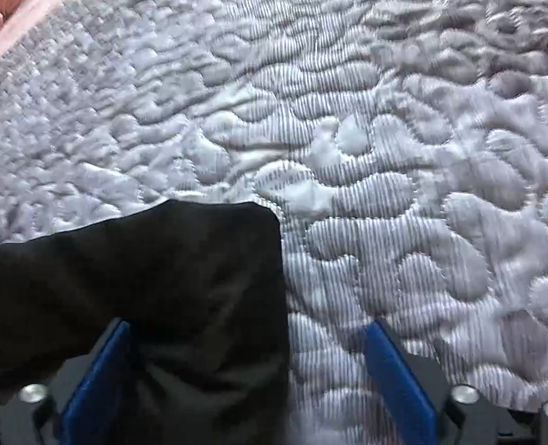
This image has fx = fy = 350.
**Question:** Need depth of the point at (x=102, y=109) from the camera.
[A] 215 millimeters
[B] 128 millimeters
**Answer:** [A]

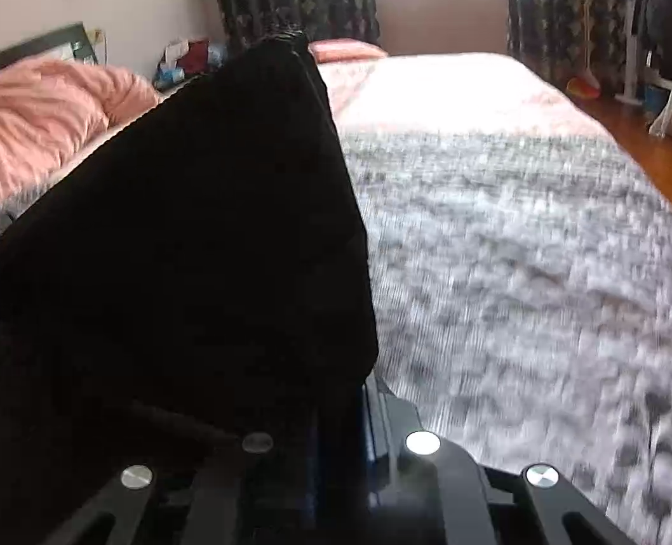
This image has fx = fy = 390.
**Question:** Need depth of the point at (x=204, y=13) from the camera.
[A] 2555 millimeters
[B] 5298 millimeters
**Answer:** [A]

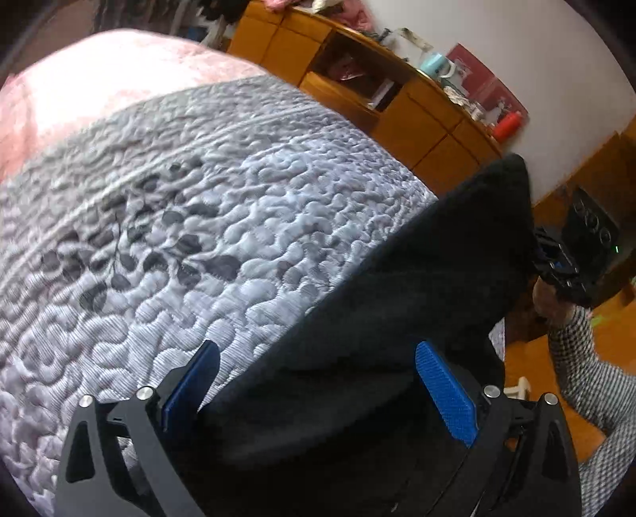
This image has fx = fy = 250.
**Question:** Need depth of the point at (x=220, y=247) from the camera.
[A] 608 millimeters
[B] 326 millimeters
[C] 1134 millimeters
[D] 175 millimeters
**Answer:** [D]

